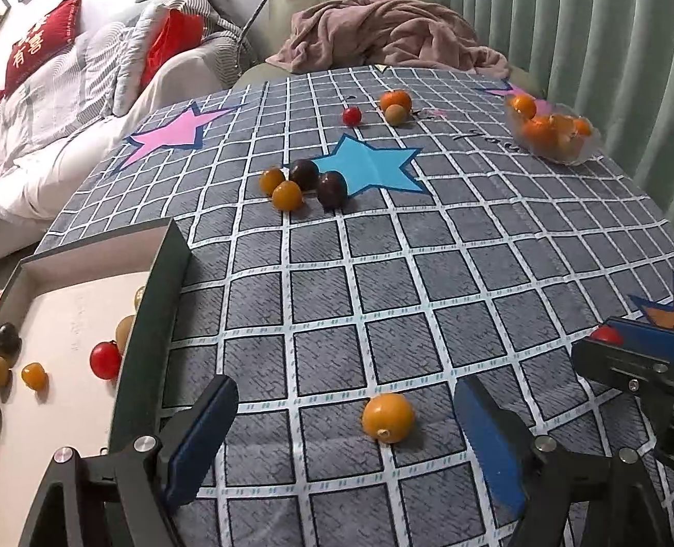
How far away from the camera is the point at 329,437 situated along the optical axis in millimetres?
131

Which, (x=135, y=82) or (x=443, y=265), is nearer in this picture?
(x=443, y=265)

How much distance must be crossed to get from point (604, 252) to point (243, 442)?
289 millimetres

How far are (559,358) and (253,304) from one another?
18.1 centimetres

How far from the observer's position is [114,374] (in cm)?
14.5

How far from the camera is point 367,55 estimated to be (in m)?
0.814

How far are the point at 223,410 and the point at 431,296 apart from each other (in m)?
0.131

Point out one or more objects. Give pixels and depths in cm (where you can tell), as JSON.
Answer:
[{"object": "white sofa", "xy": [60, 110]}, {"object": "blue star", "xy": [369, 167], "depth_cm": 27.6}, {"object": "crumpled pink blanket", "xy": [389, 38], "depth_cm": 75.7}, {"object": "desk", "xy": [446, 260], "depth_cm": 19.6}, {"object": "box", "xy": [153, 301], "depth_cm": 15.9}]

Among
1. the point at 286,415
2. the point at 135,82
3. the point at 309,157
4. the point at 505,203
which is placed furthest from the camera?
the point at 135,82

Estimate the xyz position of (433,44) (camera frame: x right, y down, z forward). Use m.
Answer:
(0.274, -0.680, 0.724)

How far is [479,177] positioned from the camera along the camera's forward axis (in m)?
0.258

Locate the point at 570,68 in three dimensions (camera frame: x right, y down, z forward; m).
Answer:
(0.669, -0.618, 0.594)

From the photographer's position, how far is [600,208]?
0.230m

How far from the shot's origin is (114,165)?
366mm

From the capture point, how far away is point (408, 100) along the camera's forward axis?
0.338 metres

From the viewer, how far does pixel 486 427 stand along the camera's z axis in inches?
3.12

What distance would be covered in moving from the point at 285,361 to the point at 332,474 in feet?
0.207

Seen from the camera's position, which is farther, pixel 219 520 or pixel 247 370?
pixel 247 370
